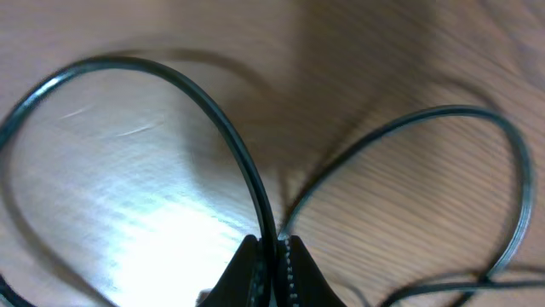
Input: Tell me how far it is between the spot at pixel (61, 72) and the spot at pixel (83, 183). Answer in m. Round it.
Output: 0.04
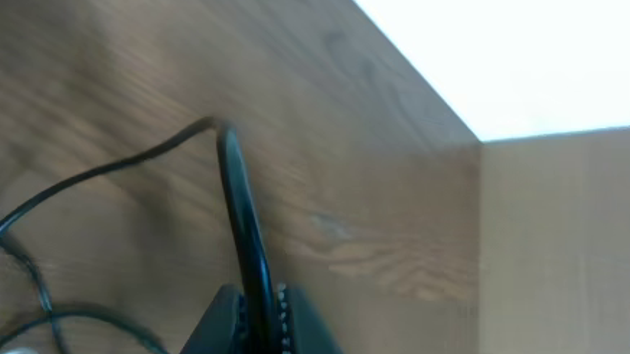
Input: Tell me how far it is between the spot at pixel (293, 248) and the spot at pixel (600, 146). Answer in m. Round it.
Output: 0.69
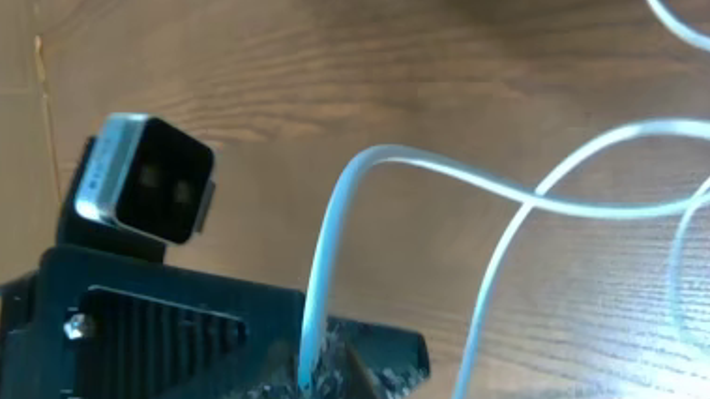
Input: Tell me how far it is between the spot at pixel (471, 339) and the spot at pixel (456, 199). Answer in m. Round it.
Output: 0.10
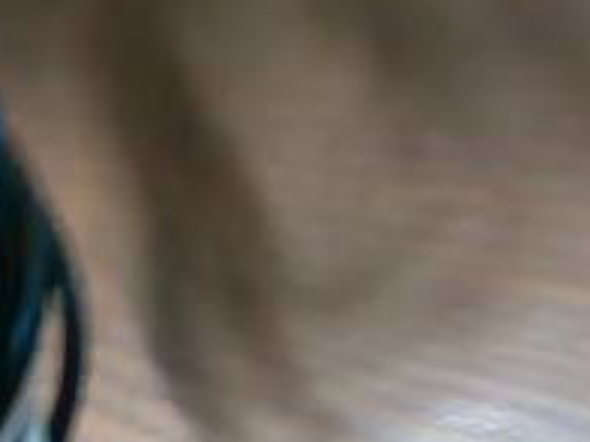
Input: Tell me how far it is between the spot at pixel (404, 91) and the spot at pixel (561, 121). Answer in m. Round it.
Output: 0.03
